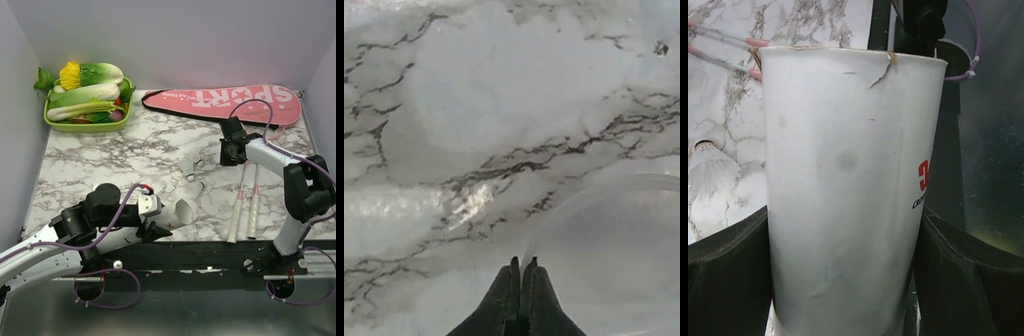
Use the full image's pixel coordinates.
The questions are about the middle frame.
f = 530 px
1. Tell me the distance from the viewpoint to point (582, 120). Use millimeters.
Roughly 160 millimeters
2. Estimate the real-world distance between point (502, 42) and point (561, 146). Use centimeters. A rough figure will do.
Roughly 4 centimeters
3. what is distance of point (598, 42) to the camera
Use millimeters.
Roughly 153 millimeters
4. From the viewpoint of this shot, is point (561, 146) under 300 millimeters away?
Yes
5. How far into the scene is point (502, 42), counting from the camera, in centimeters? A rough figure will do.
Roughly 16 centimeters
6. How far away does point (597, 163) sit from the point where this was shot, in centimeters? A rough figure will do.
Roughly 16 centimeters
